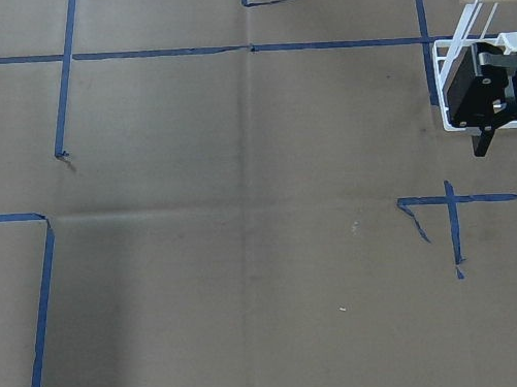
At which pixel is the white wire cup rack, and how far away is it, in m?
(496, 18), 0.975 m
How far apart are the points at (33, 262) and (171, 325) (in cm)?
18.8
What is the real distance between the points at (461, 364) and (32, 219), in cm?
53.6
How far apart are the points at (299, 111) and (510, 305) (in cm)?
35.1
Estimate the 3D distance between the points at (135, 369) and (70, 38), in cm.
47.9
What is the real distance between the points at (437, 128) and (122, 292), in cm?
44.3
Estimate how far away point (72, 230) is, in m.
0.888
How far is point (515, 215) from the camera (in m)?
0.863
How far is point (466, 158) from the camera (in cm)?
89.7
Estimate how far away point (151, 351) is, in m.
0.820
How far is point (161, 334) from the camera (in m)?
0.827
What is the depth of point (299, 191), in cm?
89.0
